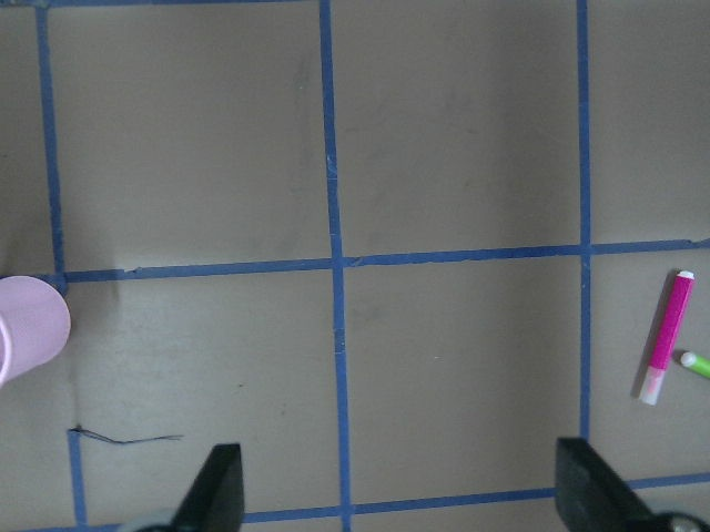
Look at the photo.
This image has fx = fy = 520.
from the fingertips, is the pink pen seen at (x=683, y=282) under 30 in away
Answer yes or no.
Yes
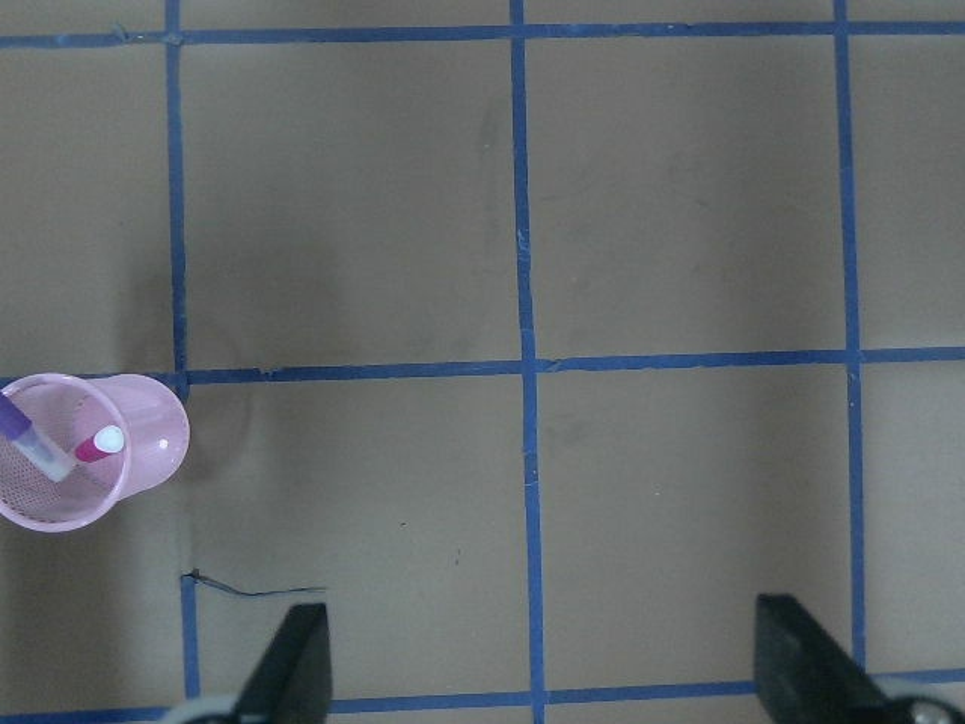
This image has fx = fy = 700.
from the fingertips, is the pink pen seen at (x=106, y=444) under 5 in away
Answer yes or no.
No
